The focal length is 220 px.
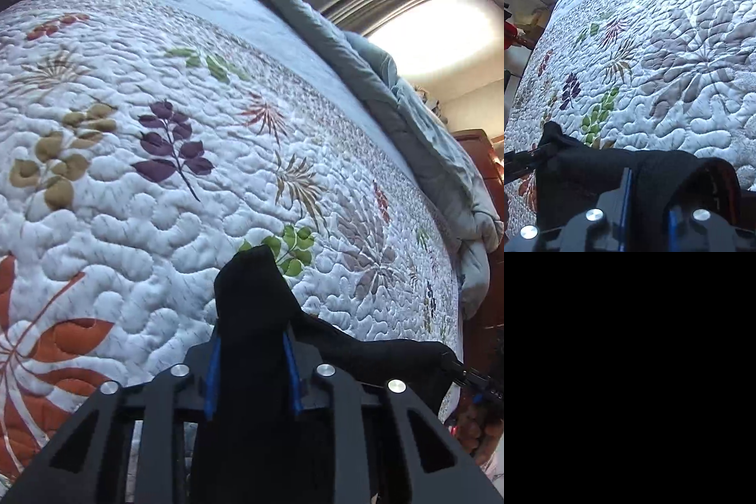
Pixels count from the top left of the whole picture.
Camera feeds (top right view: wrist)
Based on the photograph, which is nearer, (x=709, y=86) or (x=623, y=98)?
(x=709, y=86)

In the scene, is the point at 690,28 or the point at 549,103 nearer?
the point at 690,28

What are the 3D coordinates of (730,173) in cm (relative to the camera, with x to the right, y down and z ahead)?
(6.3, 3.1, 12.2)

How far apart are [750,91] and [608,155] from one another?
0.474ft

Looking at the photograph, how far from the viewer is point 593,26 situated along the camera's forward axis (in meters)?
0.463

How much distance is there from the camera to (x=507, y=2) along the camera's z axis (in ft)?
6.128

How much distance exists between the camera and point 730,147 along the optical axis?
17.1 centimetres

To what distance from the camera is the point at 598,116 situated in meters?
0.326

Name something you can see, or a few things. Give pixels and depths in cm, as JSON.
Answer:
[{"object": "pants", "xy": [590, 169], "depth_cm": 21.4}]

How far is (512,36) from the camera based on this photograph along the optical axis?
5.897ft

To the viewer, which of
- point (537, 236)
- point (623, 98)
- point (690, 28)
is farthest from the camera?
point (623, 98)

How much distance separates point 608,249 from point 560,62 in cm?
52.2

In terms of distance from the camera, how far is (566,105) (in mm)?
403

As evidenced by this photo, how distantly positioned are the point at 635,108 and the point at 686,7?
16.7 centimetres

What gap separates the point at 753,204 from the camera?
0.137 metres

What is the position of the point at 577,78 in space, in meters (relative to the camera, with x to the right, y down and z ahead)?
(-0.106, -0.094, 0.414)

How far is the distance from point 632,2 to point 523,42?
6.551 ft

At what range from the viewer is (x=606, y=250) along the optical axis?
2.56 inches
